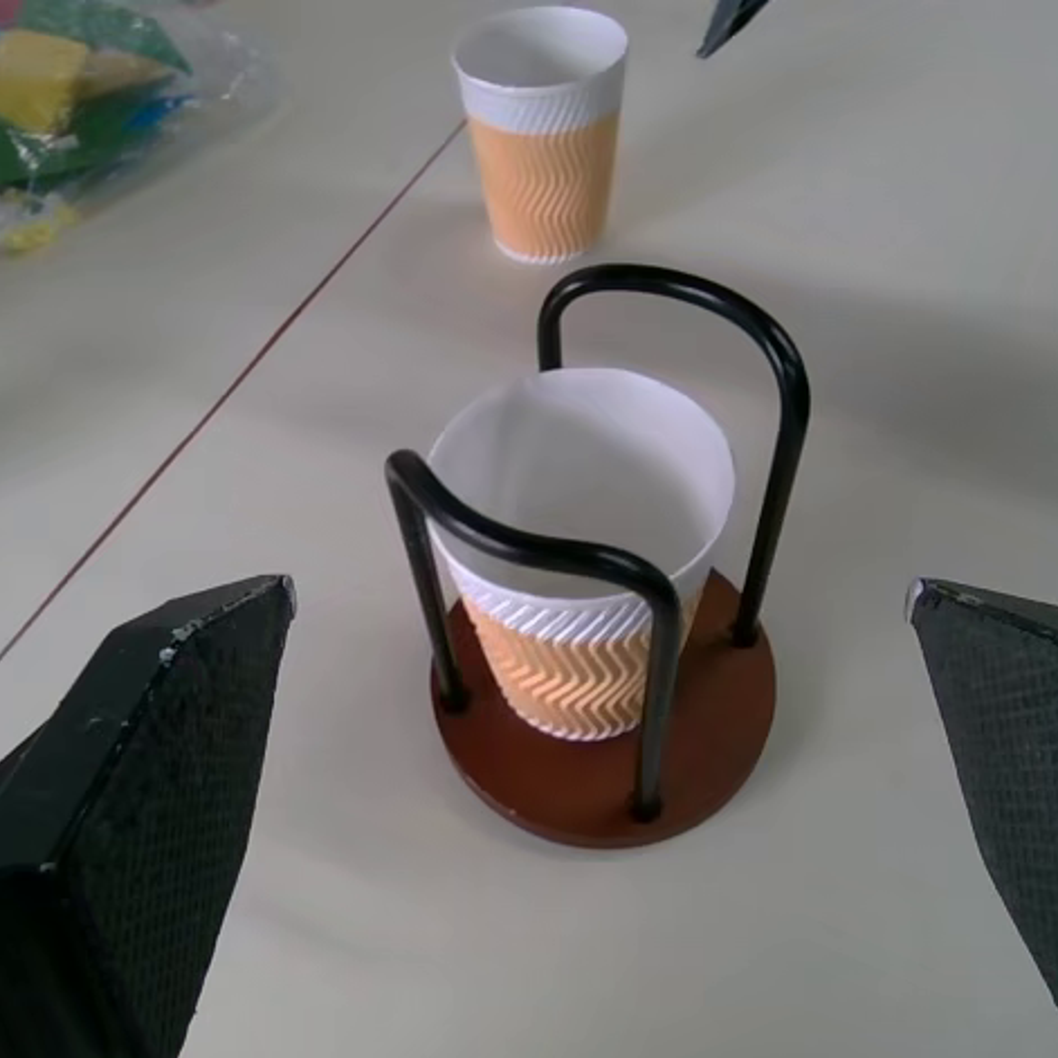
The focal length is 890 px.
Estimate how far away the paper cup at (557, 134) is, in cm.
34.6
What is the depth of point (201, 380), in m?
0.350
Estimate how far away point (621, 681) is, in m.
0.209
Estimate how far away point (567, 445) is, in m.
0.221
